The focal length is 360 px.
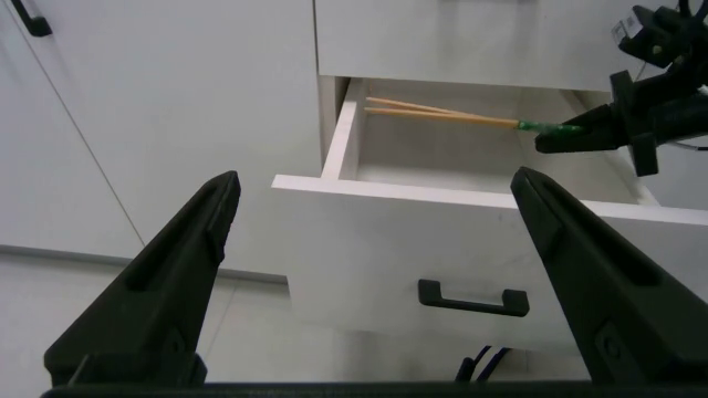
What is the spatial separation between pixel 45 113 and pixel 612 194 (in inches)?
30.32

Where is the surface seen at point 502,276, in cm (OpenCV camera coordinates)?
(14.0, 6.7, 33.6)

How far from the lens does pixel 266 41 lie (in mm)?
436

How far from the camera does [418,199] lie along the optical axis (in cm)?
28.7

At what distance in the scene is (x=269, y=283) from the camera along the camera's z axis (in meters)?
0.82

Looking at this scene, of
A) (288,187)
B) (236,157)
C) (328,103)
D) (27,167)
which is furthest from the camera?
(27,167)

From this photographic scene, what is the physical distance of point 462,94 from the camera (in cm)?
66.4

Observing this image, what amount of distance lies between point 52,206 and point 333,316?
63.0 cm

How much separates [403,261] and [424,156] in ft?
1.07

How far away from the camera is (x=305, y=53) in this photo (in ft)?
1.44

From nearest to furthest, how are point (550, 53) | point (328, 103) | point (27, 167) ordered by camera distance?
point (550, 53), point (328, 103), point (27, 167)

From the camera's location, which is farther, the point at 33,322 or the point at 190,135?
the point at 33,322

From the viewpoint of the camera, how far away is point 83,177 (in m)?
0.63

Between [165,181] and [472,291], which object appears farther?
[165,181]

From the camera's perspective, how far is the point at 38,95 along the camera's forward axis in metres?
0.53

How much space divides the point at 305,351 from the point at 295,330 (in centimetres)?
5.1

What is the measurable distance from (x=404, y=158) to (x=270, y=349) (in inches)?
18.18

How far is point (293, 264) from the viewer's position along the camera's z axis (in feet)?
1.16

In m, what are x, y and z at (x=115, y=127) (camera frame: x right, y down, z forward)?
(-0.358, -0.117, 0.547)

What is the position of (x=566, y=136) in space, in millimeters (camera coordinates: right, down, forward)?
(216, -69, 363)

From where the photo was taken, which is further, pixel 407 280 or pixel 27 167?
pixel 27 167

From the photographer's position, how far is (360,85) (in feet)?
1.67

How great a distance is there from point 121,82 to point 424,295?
0.49 m
